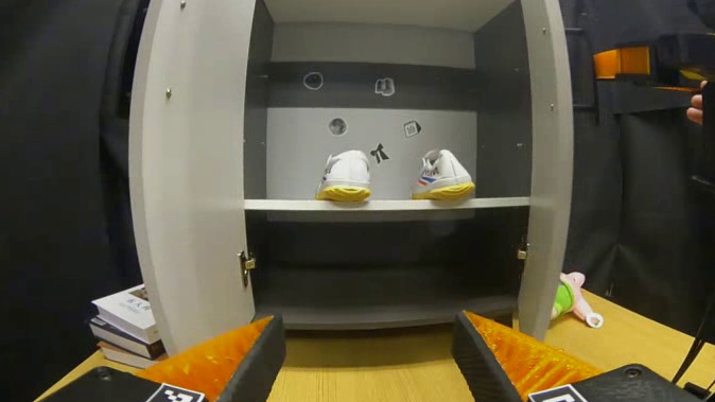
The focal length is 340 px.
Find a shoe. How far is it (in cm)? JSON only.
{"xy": [441, 182], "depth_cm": 46.5}
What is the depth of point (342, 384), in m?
0.418
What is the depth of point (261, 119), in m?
0.641
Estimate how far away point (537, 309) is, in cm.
42.8
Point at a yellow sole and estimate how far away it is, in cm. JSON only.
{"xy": [337, 193], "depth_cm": 46.8}
